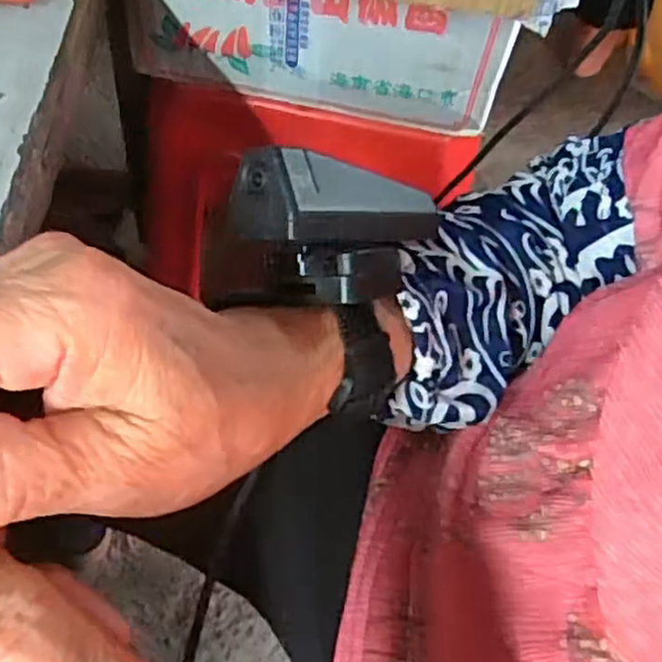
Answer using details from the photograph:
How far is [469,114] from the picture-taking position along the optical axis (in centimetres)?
52.9

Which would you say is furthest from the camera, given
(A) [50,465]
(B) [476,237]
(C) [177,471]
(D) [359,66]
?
(D) [359,66]

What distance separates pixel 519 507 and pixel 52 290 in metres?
0.17

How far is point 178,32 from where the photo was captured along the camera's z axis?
50.0 centimetres

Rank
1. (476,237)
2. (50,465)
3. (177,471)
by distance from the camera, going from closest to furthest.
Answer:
(50,465)
(177,471)
(476,237)

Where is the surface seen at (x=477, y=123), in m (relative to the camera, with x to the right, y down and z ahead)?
(0.109, -0.157, 0.536)

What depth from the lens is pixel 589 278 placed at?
30.3 centimetres

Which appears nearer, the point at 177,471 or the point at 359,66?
the point at 177,471

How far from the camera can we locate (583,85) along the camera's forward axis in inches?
53.49

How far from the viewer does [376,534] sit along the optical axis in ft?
1.06

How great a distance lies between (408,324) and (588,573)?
0.09m

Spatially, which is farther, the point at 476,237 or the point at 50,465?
the point at 476,237

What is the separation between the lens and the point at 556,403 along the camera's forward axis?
0.25m

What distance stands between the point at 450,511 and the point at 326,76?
340 mm

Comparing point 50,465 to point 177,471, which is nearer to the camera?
point 50,465

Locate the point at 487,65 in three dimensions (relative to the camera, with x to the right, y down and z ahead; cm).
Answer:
(10.8, -18.6, 49.3)

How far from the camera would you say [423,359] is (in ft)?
0.84

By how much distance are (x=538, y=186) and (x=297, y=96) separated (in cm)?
27.2

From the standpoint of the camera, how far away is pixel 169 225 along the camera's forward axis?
0.61 m

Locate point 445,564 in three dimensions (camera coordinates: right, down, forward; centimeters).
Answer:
(4.0, 8.1, 28.2)

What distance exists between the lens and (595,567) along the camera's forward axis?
0.21m

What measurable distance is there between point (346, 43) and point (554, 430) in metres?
0.34

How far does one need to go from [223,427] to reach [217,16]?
395 millimetres
